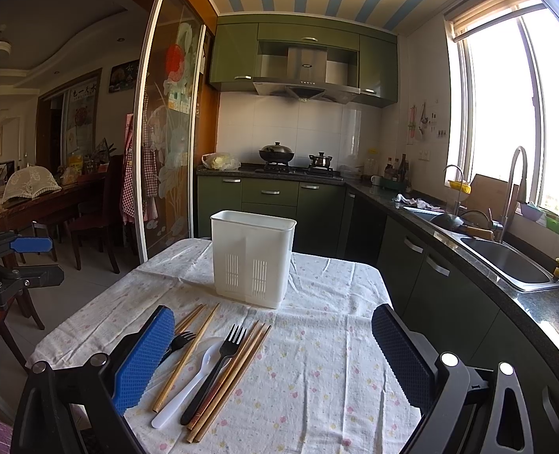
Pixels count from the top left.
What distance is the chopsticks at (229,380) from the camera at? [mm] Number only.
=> 264
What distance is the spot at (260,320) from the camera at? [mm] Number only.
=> 396
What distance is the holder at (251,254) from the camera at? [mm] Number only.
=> 409
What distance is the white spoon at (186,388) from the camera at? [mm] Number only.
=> 241
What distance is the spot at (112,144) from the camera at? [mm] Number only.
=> 2328
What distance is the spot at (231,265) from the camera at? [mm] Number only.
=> 429
